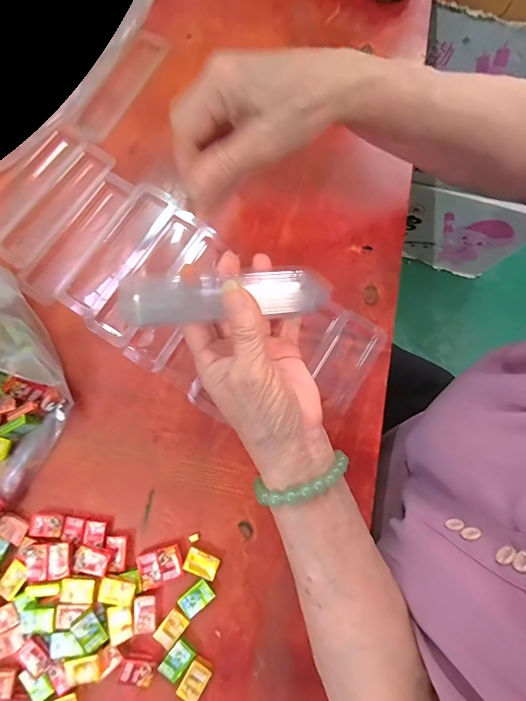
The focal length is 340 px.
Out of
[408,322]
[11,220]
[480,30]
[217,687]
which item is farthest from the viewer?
[408,322]

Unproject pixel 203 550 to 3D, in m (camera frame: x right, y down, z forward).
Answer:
(-0.048, 0.161, 0.269)

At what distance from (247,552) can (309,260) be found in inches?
10.23

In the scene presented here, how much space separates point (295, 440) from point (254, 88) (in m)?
0.213

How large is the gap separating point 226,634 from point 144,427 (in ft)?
0.567

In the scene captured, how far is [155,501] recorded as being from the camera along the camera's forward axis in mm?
278

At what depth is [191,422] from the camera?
289mm

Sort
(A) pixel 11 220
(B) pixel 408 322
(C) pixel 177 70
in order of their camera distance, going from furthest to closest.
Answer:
(B) pixel 408 322 → (C) pixel 177 70 → (A) pixel 11 220

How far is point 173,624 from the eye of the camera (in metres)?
0.256

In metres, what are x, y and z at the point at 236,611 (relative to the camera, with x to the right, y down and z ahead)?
(-0.020, 0.205, 0.263)

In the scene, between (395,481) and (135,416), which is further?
(395,481)

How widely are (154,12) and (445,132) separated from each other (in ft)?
1.141

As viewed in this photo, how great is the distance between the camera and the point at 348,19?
1.200 feet

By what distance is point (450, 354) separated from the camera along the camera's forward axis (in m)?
0.983

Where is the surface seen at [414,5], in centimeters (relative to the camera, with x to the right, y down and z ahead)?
(16.7, -37.9, 36.8)

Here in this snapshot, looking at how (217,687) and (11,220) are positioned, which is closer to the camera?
(217,687)

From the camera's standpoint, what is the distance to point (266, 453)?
0.207 m

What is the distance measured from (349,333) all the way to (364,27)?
13.40 inches

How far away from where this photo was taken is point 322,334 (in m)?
0.306

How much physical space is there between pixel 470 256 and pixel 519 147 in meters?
0.817

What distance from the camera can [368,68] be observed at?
20.4cm

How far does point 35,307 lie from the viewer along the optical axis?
11.83 inches

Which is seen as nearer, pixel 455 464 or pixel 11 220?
pixel 455 464
